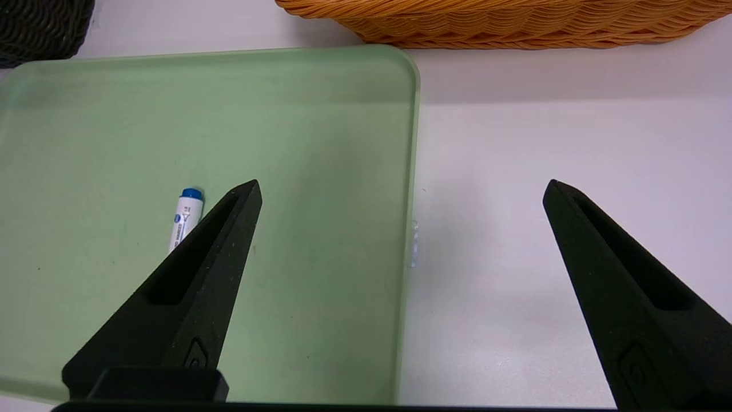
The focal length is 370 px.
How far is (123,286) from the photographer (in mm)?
272

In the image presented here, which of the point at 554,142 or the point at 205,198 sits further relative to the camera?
the point at 205,198

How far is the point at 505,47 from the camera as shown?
26.8 cm

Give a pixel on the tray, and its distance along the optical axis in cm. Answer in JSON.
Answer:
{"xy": [320, 171], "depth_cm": 27.2}

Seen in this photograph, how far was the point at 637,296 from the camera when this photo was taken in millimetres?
80

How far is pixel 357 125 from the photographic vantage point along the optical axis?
27.8 cm

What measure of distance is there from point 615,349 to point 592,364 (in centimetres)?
15.1

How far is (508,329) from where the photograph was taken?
0.732 feet

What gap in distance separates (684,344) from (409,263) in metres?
0.178

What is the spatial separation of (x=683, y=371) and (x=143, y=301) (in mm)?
105

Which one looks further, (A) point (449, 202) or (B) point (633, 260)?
(A) point (449, 202)

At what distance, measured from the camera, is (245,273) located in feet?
0.850

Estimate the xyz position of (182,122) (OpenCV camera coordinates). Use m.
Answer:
(-0.155, -0.073, 0.307)

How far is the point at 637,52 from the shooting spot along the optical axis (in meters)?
0.260

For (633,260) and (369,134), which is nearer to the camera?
(633,260)

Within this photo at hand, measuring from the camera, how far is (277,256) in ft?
0.849

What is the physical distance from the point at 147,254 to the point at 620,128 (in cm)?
34.6

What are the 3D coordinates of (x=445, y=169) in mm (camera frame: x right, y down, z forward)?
(53, -29, 259)
